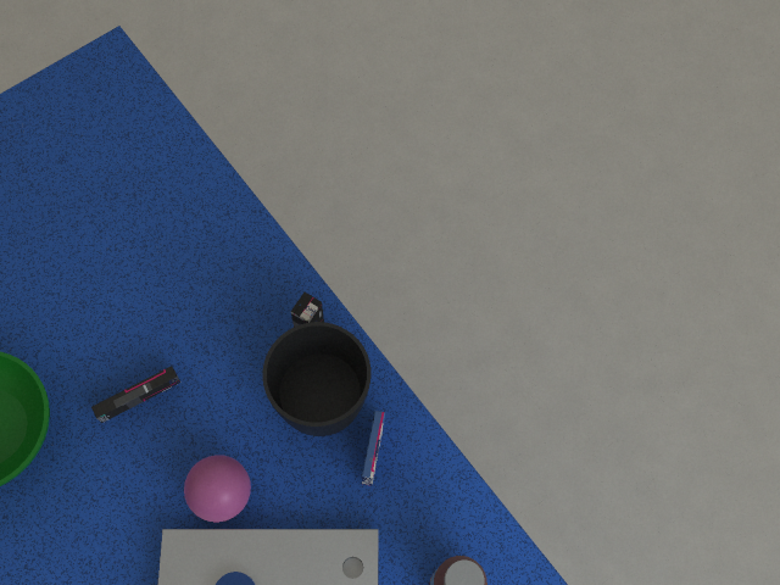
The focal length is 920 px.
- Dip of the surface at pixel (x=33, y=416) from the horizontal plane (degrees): 37
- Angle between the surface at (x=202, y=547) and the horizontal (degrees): 0
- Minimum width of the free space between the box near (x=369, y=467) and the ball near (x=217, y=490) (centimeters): 10
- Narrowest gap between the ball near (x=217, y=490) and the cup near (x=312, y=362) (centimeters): 5
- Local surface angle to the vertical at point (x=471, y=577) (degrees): 90
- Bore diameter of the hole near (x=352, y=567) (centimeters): 2
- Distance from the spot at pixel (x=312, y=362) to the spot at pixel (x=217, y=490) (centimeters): 15
